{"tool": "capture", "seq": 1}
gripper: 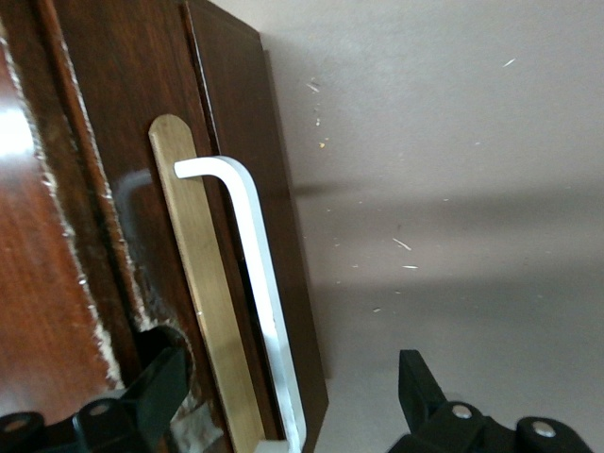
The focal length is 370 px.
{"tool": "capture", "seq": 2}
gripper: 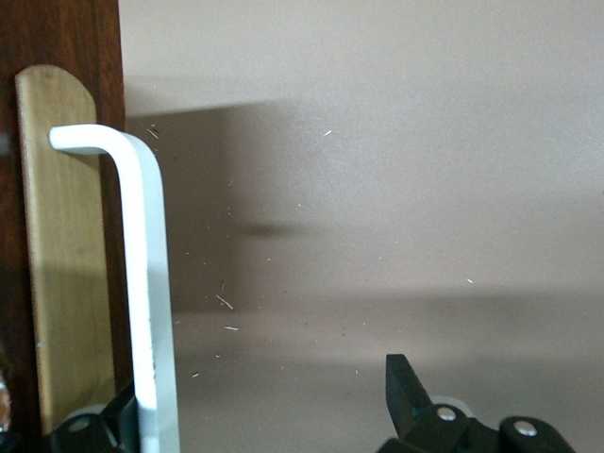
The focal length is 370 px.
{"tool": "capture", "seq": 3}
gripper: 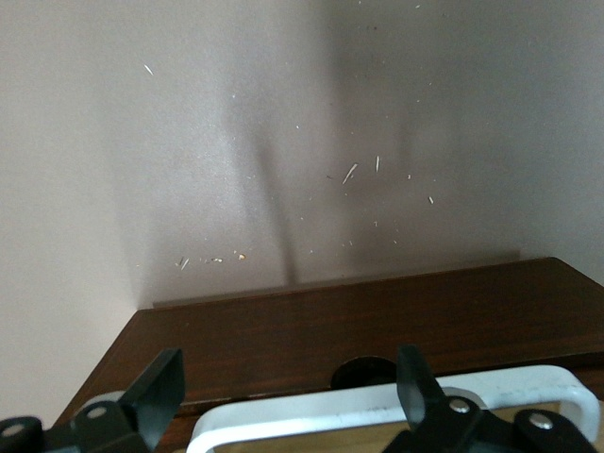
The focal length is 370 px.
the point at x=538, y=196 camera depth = 27.5 centimetres.
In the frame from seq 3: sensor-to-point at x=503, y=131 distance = 25.8 centimetres.
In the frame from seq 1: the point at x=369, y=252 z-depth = 31.2 centimetres.
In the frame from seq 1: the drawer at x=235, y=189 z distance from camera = 16.0 centimetres.
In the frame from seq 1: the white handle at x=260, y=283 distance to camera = 16.7 centimetres.
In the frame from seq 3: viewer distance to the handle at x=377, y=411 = 13.8 centimetres.
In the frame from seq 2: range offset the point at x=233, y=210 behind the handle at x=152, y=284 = 17.0 centimetres.
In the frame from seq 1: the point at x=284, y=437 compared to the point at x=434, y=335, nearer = The point at x=284, y=437.
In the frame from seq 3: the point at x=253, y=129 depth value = 25.2 centimetres.
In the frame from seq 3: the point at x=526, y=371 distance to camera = 14.5 centimetres.
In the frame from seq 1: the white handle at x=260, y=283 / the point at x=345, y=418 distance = 26.5 centimetres.
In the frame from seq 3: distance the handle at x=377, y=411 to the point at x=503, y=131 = 21.6 centimetres.
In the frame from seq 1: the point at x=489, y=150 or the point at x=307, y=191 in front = The point at x=489, y=150.
